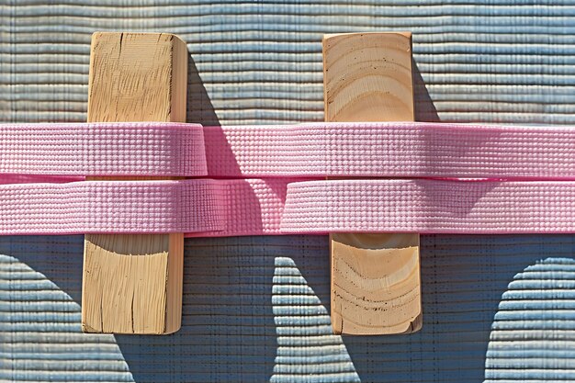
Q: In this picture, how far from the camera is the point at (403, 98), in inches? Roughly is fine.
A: 16
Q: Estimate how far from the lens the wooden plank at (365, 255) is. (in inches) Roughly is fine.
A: 16
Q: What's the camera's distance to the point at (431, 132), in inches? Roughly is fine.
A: 16
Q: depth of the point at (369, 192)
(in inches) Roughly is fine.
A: 16
